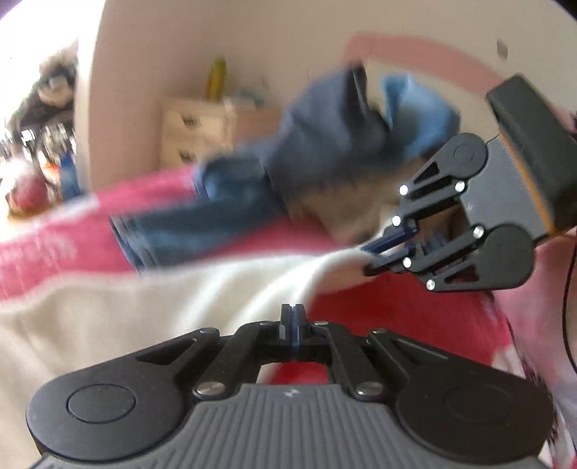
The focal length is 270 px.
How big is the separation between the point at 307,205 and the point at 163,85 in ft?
4.119

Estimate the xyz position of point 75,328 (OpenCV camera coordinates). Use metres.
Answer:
(-0.176, 0.066, 0.162)

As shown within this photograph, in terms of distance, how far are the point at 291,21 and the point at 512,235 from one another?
4.770 ft

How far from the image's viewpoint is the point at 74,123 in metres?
0.944

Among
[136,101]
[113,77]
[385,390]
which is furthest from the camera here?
[136,101]

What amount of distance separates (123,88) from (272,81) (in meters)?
0.765

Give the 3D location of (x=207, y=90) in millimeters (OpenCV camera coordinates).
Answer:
(-428, -813, 1180)

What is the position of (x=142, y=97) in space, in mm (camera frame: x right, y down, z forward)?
(-750, -758, 1059)

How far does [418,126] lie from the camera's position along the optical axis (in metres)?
0.320

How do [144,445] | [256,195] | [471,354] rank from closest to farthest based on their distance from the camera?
[144,445] → [471,354] → [256,195]

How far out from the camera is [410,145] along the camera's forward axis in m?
0.325

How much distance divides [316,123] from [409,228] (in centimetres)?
19.9

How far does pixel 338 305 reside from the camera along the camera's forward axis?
270mm

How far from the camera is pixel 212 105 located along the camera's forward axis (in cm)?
98.7

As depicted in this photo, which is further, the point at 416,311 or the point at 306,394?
the point at 416,311

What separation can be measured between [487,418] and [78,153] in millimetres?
1571

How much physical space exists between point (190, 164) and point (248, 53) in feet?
2.322

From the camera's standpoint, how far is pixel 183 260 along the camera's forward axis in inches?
10.82

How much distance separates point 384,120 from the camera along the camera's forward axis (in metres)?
0.325

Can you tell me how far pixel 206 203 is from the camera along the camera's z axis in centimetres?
34.4

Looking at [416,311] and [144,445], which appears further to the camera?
[416,311]

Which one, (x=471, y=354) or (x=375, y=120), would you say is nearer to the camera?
(x=471, y=354)

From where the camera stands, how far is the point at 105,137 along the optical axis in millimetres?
1012
